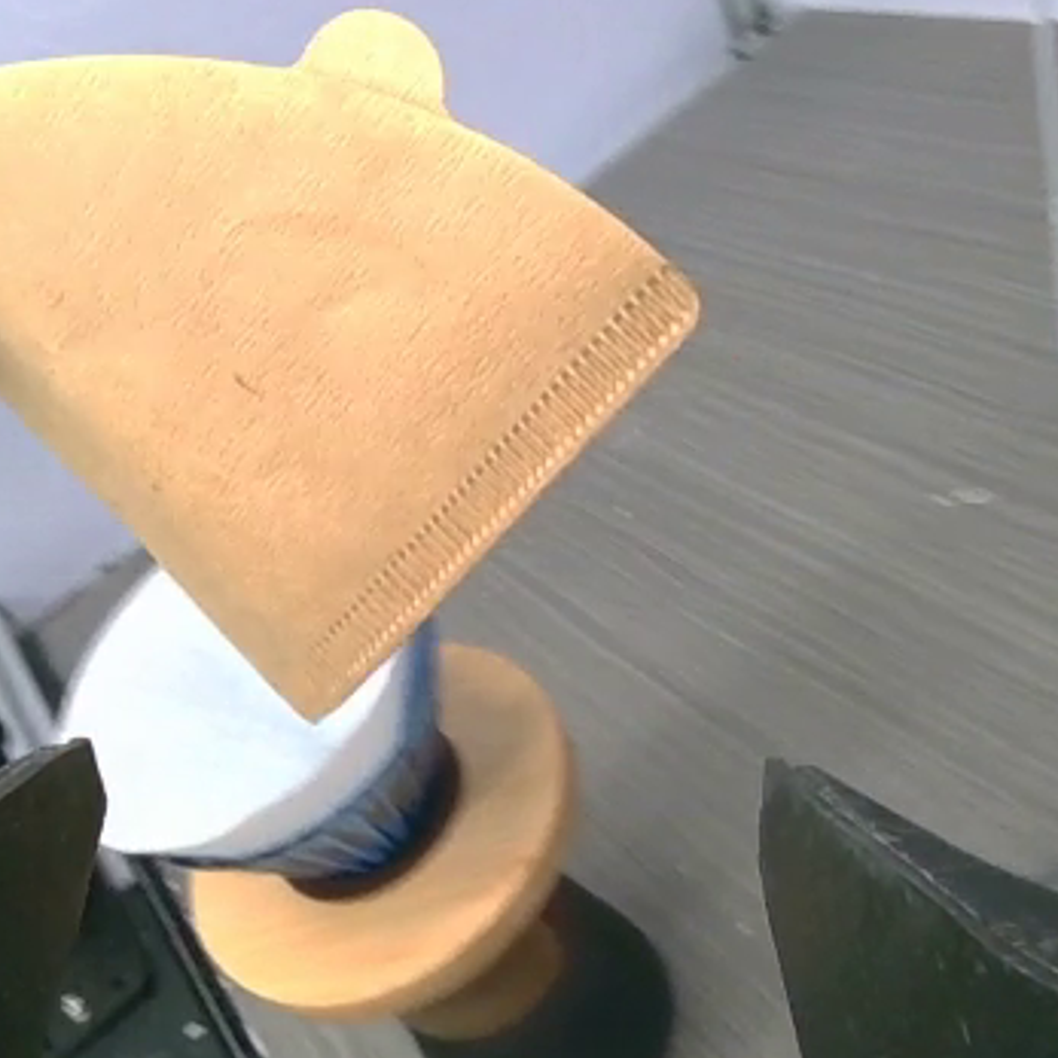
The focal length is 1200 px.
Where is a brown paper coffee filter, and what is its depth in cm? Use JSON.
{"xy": [312, 327], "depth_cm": 15.8}
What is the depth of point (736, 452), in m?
0.582
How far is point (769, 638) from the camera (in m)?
0.498
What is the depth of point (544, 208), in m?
0.148
